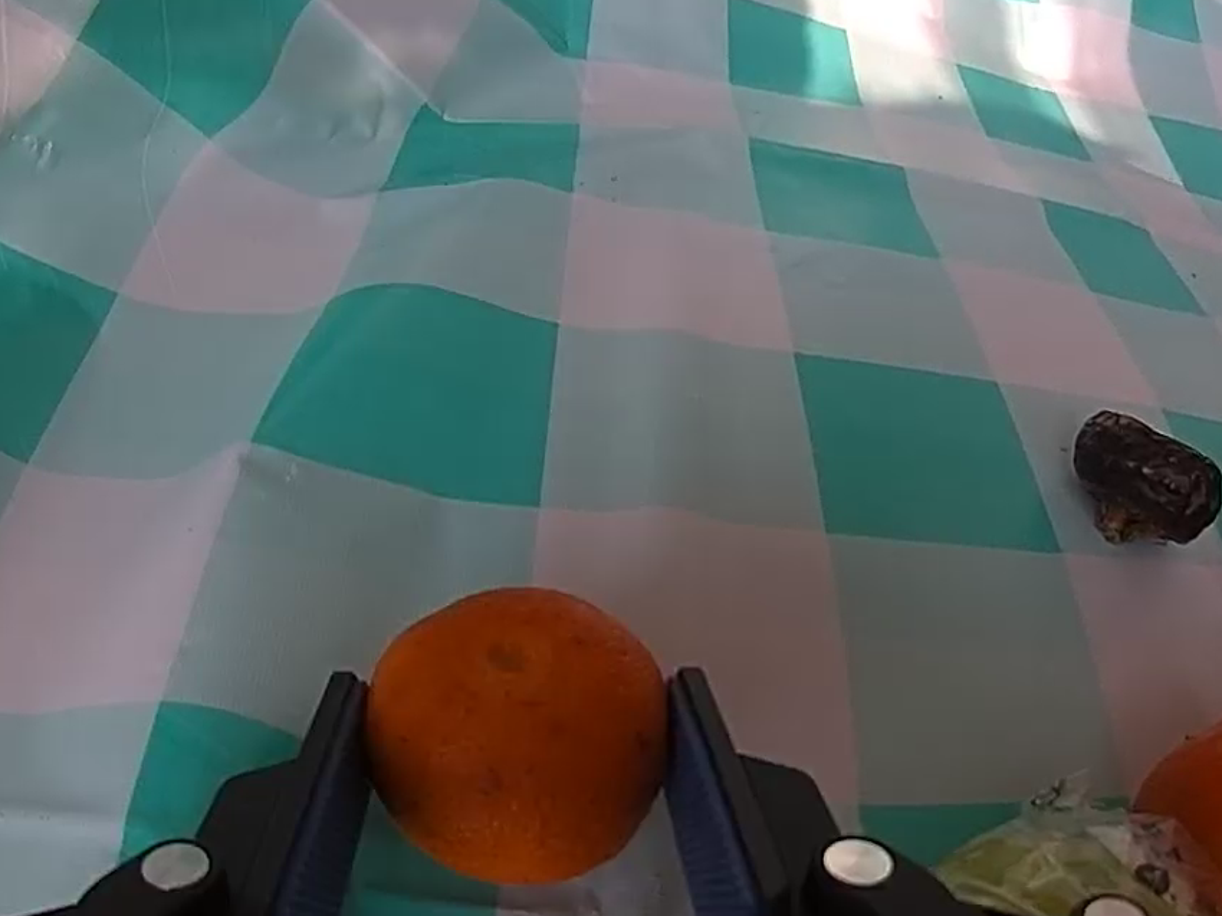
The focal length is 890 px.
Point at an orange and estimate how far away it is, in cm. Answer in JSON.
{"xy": [518, 731], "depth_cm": 10.2}
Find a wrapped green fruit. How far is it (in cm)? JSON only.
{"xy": [1083, 866], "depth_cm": 9.1}
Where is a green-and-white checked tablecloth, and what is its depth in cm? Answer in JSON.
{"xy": [383, 253], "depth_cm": 21.8}
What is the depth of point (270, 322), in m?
0.202
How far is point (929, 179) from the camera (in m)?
0.278
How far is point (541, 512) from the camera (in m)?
0.167
